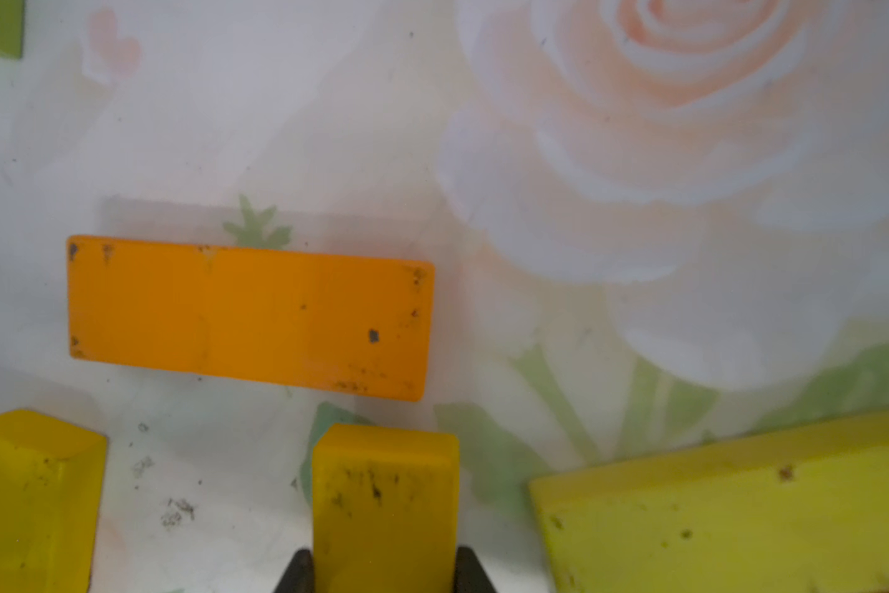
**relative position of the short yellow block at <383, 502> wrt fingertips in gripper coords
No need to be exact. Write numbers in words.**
left zero centimetres; up two centimetres; back zero centimetres

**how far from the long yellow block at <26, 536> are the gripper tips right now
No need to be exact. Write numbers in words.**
ten centimetres

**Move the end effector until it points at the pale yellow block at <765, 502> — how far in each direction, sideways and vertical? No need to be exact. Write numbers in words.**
right eight centimetres; up two centimetres

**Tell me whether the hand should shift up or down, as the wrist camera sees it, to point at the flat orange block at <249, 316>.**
up

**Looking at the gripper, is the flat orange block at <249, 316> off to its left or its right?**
left

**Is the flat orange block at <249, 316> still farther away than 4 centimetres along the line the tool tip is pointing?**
no

